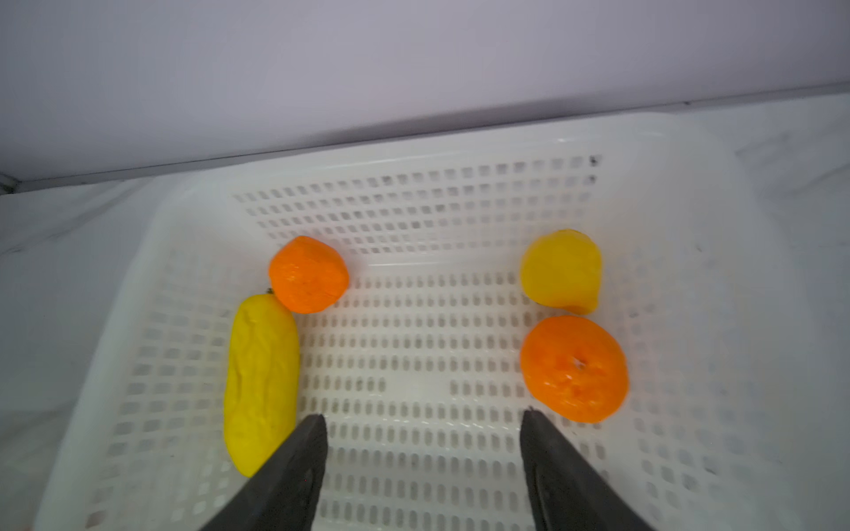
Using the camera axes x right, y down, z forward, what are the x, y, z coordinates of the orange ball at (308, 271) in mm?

[-86, 11, 230]

